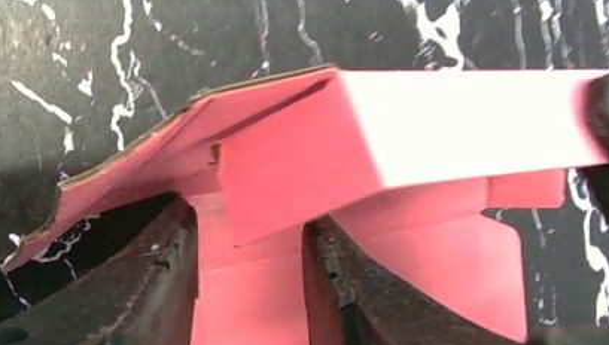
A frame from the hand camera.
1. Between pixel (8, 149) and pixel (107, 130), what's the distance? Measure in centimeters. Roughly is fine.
Estimated: 3 centimeters.
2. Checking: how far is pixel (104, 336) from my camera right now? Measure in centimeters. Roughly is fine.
Somewhere near 7 centimeters.
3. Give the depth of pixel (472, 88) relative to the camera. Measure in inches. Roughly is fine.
Its depth is about 5 inches.
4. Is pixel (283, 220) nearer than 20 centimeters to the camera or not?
yes
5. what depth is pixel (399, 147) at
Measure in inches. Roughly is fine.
I'd estimate 4 inches.
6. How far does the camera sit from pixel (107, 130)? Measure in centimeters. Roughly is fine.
16 centimeters or so.
